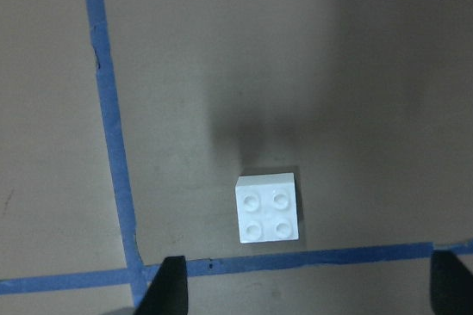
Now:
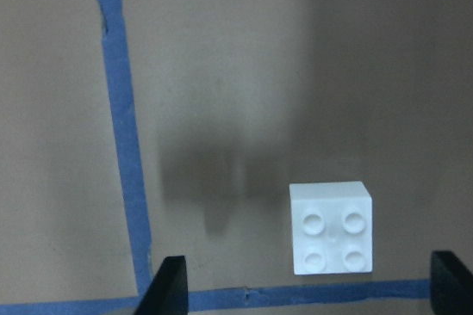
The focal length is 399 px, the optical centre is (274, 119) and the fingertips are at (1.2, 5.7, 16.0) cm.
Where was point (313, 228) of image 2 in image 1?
[251, 206]
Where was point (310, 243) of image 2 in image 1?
[250, 218]
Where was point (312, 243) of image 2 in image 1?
[251, 218]
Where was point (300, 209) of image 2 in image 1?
[242, 193]
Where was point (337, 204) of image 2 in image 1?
[268, 188]
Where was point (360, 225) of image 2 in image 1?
[286, 203]
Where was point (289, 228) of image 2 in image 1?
[235, 208]
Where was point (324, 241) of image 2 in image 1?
[260, 216]
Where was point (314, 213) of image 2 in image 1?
[251, 195]
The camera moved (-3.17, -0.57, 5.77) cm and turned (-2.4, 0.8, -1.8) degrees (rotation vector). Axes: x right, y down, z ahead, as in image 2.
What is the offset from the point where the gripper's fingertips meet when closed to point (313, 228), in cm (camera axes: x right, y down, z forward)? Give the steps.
In image 1: (251, 206)
Lens distortion: small
With the camera's turn undone = (251, 206) rotated by (2.4, -0.8, 1.8) degrees = (243, 188)
Parallax in x = 243 - 313 = -70 px
Pixels from centre = 243 - 274 = -31 px
Depth = (focal length · move right - pixels from centre · move ahead) / parallax = (399 · (-3.17) - (-31) · 5.77) / (-70) = (-1264.83 - (-178.87)) / (-70) = -1085.96 / (-70) = 15.5 cm
Right of the camera = (x - centre x) · depth / focal length = (313 - 274) · 15.5 / 399 = 1.5 cm
Down from the camera = (y - centre y) · depth / focal length = (228 - 119) · 15.5 / 399 = 4.2 cm
Offset = (right, down, depth) - fingertips = (1.5, 4.2, 15.5) - (1.2, 5.7, 16.0) = (0.3, -1.5, -0.5) cm
Is that point where the fingertips would close? maybe
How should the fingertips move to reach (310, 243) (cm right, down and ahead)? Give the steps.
In image 1: (250, 218)
Lens distortion: small
With the camera's turn undone = (250, 218) rotated by (2.4, -0.8, 1.8) degrees = (242, 200)
Parallax in x = 242 - 310 = -68 px
Pixels from centre = 242 - 274 = -32 px
Depth = (focal length · move right - pixels from centre · move ahead) / parallax = (399 · (-3.17) - (-32) · 5.77) / (-68) = (-1264.83 - (-184.64)) / (-68) = -1080.19 / (-68) = 15.9 cm
Right of the camera = (x - centre x) · depth / focal length = (310 - 274) · 15.9 / 399 = 1.4 cm
Down from the camera = (y - centre y) · depth / focal length = (243 - 119) · 15.9 / 399 = 4.9 cm
Offset = (right, down, depth) - fingertips = (1.4, 4.9, 15.9) - (1.2, 5.7, 16.0) = (0.2, -0.8, -0.1) cm
Is that point where the fingertips would close? yes
